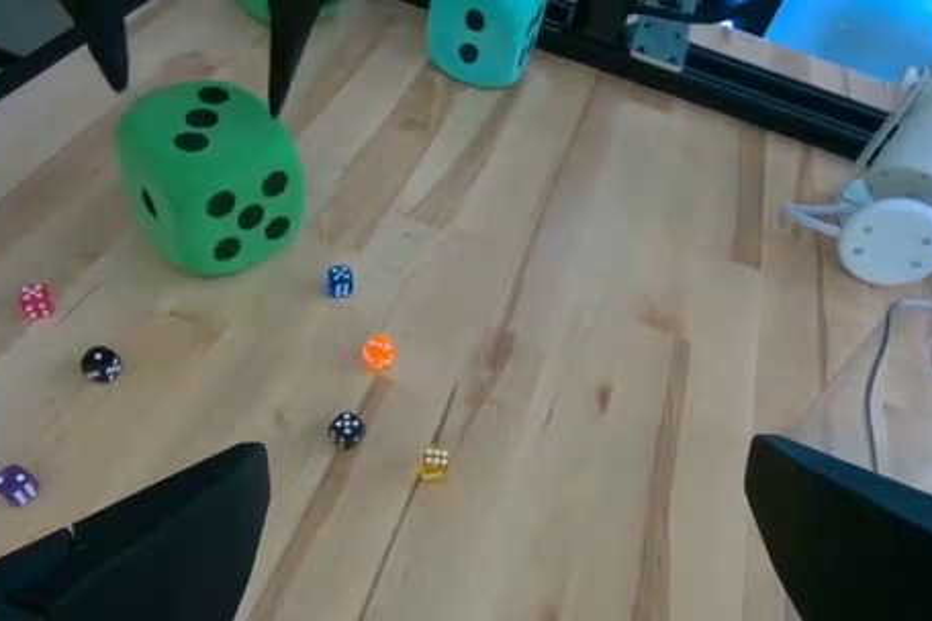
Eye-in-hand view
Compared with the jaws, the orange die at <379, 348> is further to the left in the image.
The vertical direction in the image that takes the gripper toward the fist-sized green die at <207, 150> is up.
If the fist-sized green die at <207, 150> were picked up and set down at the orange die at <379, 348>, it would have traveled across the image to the right.
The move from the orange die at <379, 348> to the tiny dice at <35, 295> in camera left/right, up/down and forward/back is 17.8 cm to the left, 2.7 cm up and 2.2 cm back.
